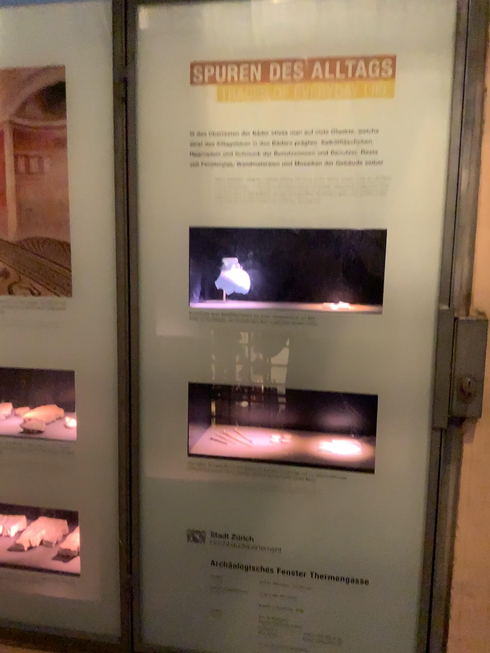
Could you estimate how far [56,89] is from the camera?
1.05 metres

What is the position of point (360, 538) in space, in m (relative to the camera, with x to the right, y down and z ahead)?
(0.22, 0.42, 1.04)

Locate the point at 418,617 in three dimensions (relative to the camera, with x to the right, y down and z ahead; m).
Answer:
(0.33, 0.56, 1.03)

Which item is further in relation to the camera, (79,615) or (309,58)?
(79,615)

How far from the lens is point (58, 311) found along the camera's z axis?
1.11m

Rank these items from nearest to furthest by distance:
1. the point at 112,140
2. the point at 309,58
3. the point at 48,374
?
the point at 309,58 → the point at 112,140 → the point at 48,374

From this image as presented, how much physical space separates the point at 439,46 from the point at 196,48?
42 cm

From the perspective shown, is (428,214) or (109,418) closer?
(428,214)

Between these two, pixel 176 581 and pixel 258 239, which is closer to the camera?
pixel 258 239

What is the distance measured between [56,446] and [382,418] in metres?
0.67

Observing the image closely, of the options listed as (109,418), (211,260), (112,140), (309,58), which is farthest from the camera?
(211,260)

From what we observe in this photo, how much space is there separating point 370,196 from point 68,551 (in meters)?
0.98

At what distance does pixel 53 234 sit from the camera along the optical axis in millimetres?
1090

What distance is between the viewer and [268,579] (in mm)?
1086

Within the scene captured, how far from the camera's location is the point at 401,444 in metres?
1.01

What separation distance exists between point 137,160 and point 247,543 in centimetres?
78

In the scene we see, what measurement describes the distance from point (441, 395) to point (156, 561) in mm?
665

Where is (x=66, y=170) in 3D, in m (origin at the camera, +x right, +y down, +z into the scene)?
(-0.35, -0.29, 1.07)

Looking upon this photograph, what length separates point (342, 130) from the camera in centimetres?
96

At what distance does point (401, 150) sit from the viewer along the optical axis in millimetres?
945

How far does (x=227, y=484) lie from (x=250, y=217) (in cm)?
52

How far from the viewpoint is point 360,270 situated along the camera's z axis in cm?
99

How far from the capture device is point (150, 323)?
106 centimetres
